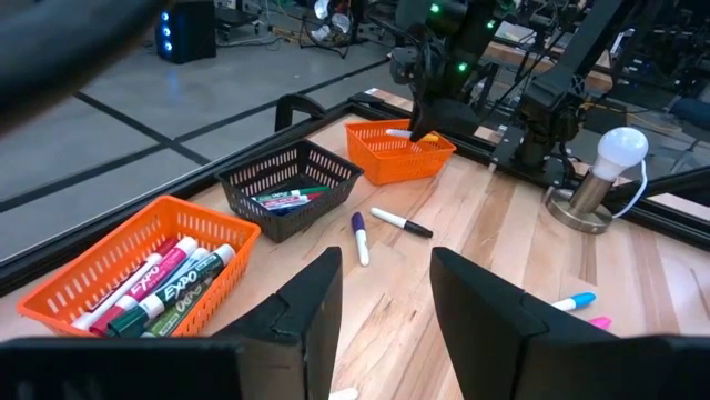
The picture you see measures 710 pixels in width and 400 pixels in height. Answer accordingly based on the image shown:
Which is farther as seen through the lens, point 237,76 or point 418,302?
point 237,76

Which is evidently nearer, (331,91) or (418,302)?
(418,302)

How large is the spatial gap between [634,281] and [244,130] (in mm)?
2341

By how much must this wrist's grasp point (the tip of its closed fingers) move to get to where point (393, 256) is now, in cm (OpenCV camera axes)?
(3.3, 4.5, 32.8)

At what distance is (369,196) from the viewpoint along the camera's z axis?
531 millimetres

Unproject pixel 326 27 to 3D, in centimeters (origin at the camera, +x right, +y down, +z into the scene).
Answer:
(-36.0, -206.3, 419.5)

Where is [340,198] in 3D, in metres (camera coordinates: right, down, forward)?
(-0.023, -0.007, 0.477)

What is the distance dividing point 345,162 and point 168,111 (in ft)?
7.996

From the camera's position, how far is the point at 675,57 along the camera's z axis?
1.839m

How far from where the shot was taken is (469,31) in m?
0.425

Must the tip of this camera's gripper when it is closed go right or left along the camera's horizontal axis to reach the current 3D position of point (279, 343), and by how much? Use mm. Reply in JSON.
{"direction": "left", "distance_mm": 20}

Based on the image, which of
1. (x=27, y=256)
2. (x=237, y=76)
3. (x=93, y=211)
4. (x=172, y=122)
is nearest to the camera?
(x=27, y=256)

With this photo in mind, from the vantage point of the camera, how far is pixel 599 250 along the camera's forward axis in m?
0.519

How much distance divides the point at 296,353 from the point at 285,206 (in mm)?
410

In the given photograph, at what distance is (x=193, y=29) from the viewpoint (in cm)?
323.8

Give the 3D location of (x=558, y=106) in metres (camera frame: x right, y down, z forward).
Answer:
(0.318, -0.154, 0.565)

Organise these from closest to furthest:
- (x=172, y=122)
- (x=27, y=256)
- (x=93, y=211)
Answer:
(x=27, y=256) → (x=93, y=211) → (x=172, y=122)

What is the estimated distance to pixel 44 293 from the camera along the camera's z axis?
0.885 feet

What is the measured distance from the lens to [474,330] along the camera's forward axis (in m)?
0.078

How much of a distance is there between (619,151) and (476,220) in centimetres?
21.9

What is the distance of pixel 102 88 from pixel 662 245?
3243 mm

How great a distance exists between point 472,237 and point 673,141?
12.162 feet

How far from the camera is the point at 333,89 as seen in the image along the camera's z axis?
3360 mm

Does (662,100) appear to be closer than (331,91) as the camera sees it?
Yes

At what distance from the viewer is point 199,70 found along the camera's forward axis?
3.193 meters

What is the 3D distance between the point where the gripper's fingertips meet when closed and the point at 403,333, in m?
0.266

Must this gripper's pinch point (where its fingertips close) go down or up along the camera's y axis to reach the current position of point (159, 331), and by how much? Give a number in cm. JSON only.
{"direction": "down", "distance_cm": 8.6}
